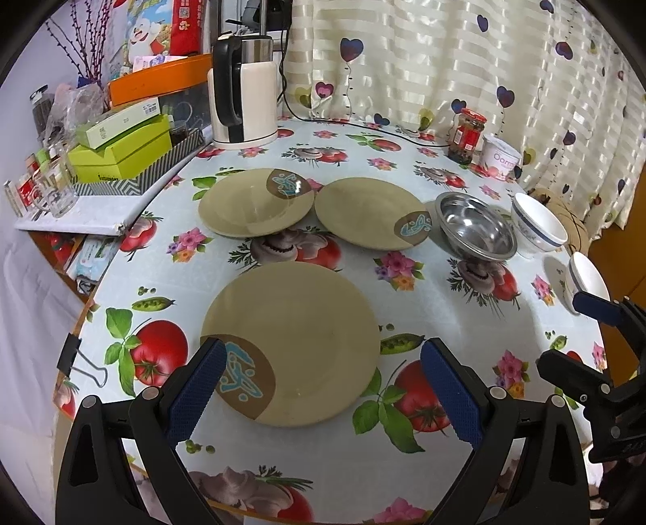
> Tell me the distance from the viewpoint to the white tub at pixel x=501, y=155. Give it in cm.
42.0 cm
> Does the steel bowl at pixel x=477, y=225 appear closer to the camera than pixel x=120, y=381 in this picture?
nope
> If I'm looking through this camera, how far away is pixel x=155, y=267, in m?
0.239 m
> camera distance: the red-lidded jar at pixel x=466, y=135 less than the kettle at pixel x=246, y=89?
nope
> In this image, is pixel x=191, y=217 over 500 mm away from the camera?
nope
